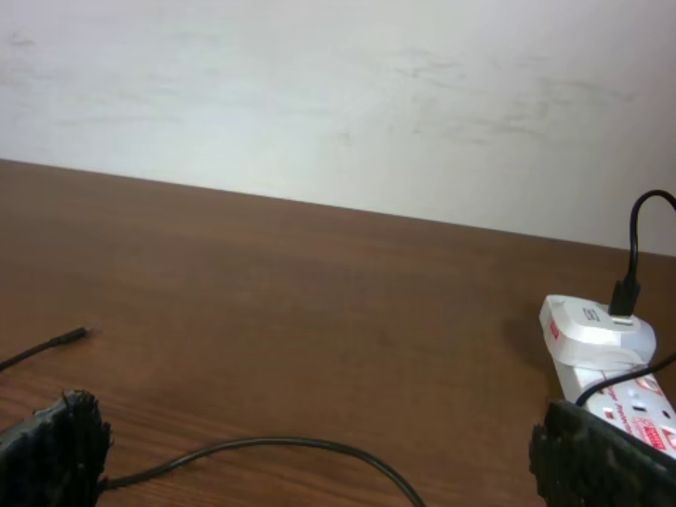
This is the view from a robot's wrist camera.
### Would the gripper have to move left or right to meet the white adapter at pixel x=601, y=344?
Right

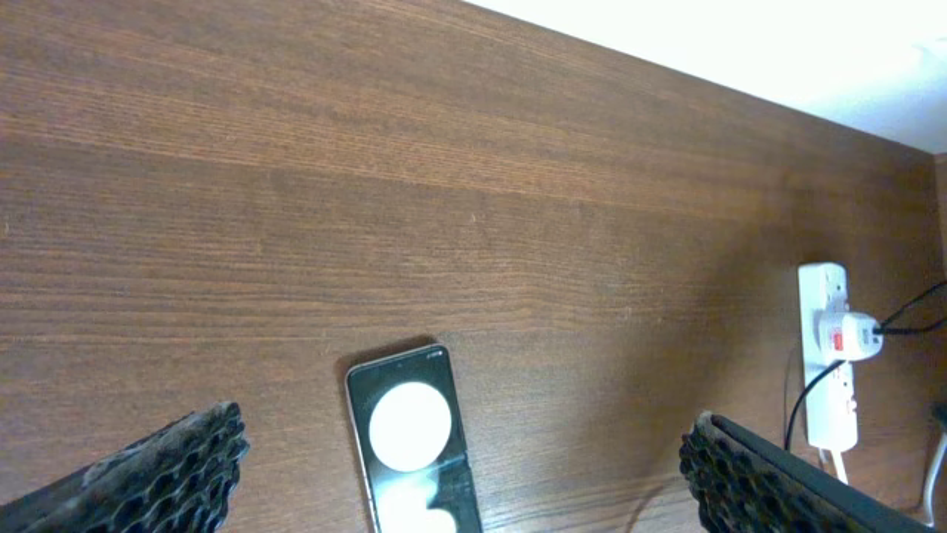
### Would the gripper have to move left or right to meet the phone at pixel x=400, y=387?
Left

